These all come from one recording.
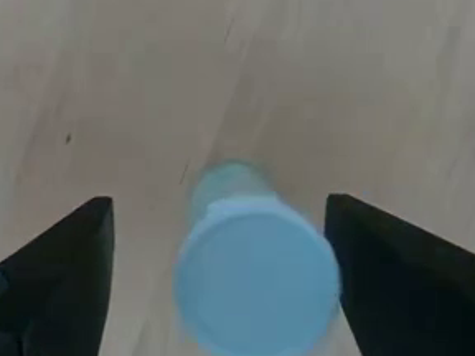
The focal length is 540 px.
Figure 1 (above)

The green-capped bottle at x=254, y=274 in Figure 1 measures 0.027 m across.
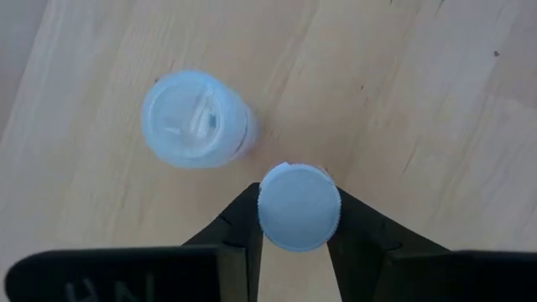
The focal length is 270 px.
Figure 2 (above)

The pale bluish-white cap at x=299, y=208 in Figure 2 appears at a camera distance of 0.085 m.
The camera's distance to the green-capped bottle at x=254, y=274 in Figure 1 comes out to 0.083 m.
